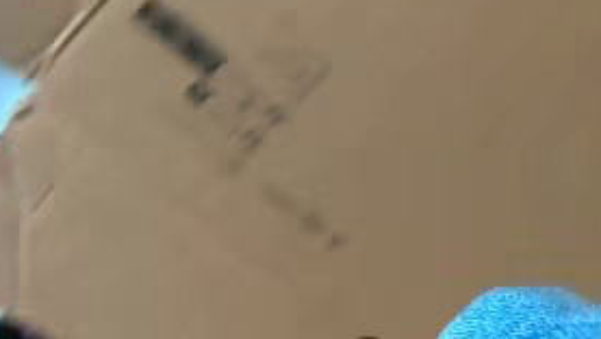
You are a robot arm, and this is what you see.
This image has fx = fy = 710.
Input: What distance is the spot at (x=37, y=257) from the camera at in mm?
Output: It's about 550mm away.
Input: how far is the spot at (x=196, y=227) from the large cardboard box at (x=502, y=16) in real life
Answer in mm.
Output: roughly 274mm
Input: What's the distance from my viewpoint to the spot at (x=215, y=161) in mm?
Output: Roughly 530mm.
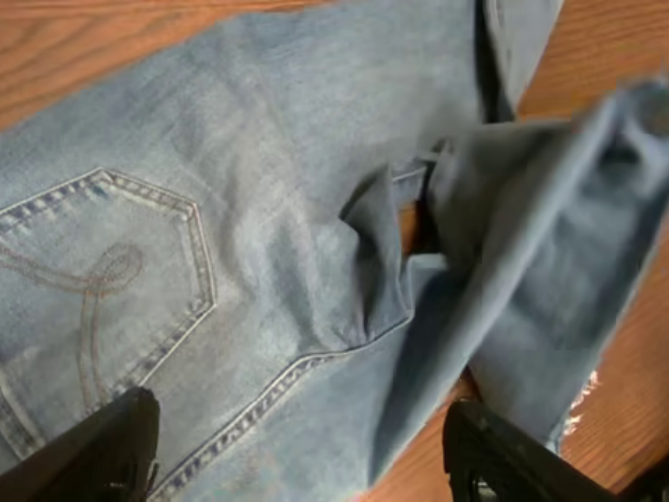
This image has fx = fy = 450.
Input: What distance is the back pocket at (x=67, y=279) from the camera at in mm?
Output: It's about 256mm away.
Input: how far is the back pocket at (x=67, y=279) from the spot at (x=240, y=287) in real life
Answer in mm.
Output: roughly 104mm
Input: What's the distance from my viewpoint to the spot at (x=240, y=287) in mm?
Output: Roughly 301mm.
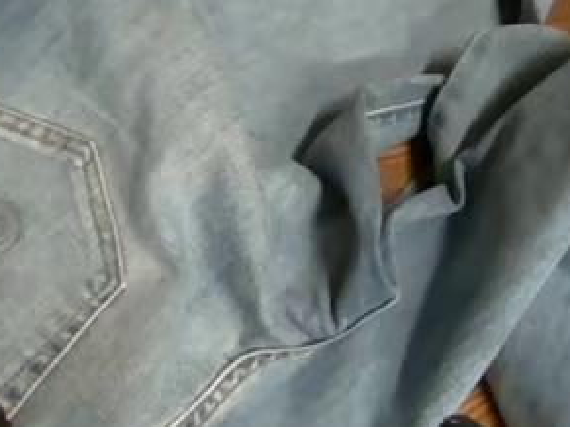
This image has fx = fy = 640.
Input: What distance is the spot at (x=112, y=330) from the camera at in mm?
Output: It's about 289mm away.
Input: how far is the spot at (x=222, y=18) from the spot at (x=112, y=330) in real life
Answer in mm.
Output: roughly 167mm
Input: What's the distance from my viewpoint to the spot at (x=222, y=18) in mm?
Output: Roughly 329mm.
